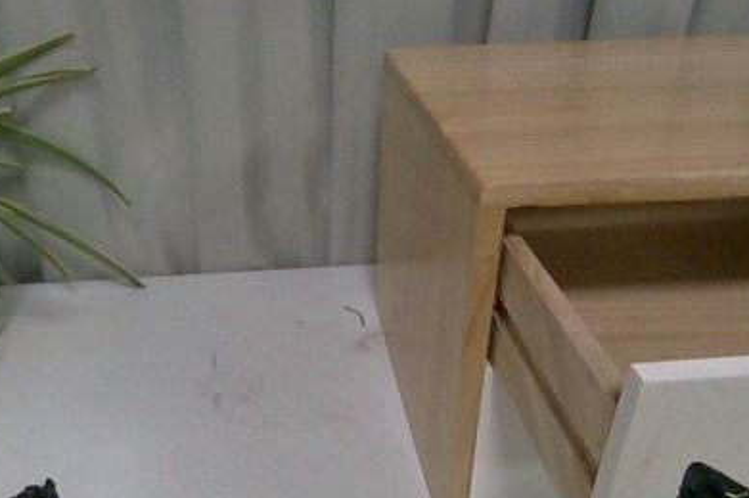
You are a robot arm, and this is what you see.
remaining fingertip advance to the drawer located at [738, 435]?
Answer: Looks like 3.9 in.
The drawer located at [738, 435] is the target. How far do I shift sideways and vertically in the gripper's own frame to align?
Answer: Move the gripper 5.0 in right and 3.0 in down.
